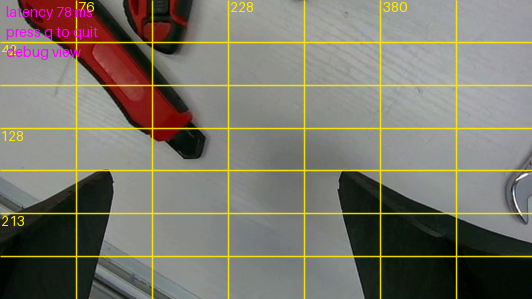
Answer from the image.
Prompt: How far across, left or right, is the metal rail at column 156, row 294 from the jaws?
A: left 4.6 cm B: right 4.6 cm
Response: A: left 4.6 cm

